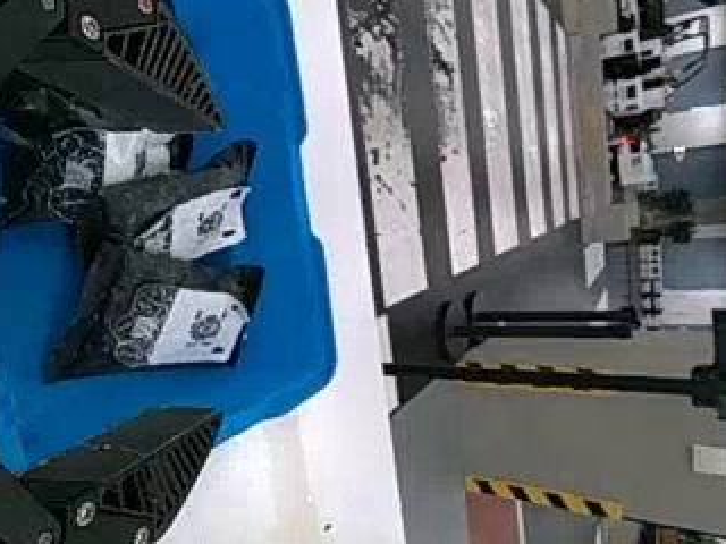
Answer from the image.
Pixel (407, 404) lies at roughly 217 centimeters from the camera.
From where the picture was taken, pixel (473, 216) is about 295 centimeters away.
From pixel (504, 477) to pixel (450, 343) it is 76 centimeters.
The actual distance between pixel (198, 323) and pixel (473, 216) is close to 275 centimeters.
Looking through the camera, pixel (450, 343) is about 253 centimeters away.
Seen from the camera, pixel (504, 477) lies at a depth of 251 centimeters.
